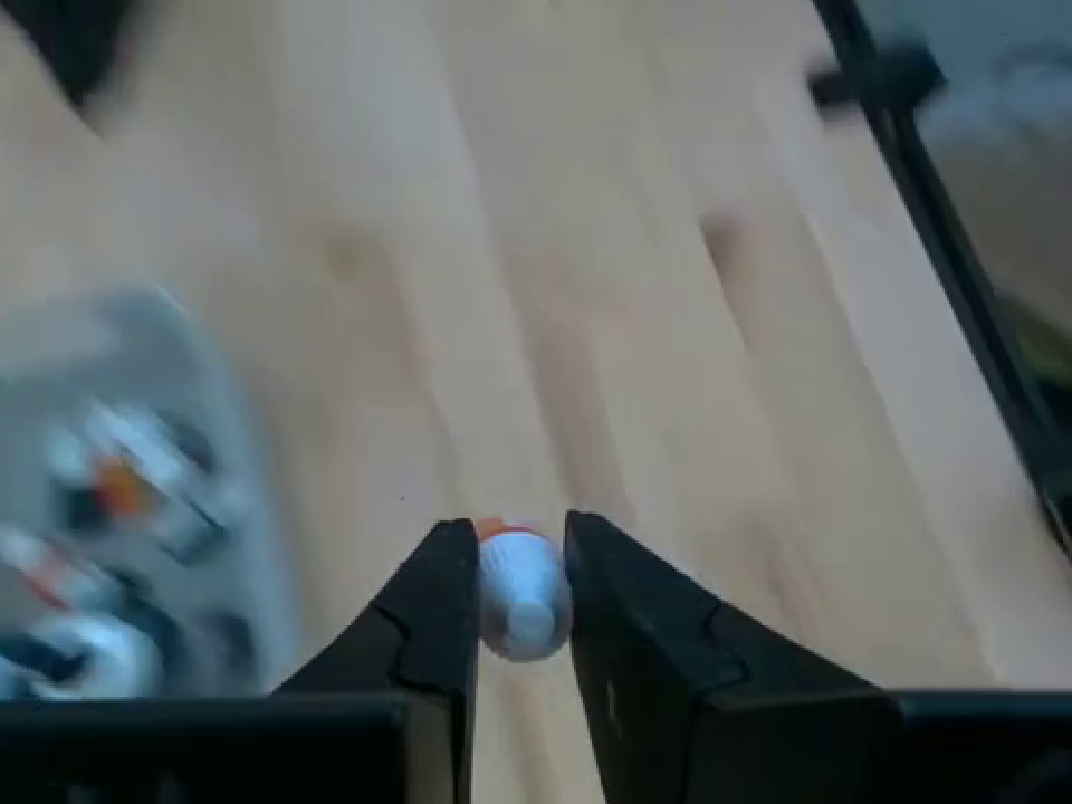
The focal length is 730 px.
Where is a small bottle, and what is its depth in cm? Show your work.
Pixel: (523, 601)
Opposite edges: (518, 522), (529, 660)
Size in the image = √((529 - 518)² + (660 - 522)²) = 138 px
Physical size ≈ 1.8 cm
Distance = focal length · physical size / size in the image = 730 · 1.8 / 138 = 9.5 cm
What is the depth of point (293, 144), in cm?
36.1
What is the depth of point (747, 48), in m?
0.346
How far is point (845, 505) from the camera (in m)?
0.294
